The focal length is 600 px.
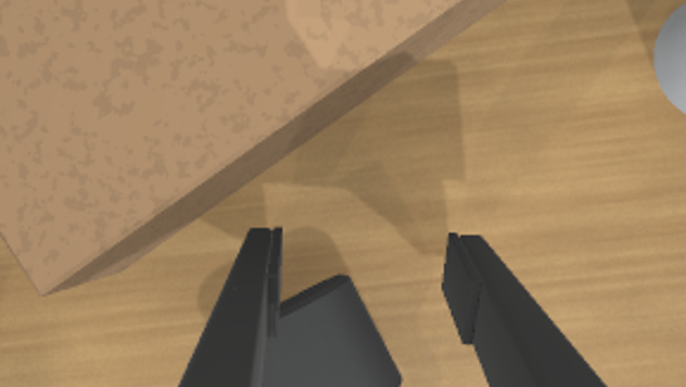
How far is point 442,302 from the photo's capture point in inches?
5.17

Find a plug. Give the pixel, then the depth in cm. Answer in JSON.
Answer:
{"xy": [326, 381], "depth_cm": 11.3}

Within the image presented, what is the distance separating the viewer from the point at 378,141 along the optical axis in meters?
0.132

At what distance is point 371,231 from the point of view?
131 mm

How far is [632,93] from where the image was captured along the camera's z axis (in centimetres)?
13.3

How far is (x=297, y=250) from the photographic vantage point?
0.131m

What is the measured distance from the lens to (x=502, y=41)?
133mm
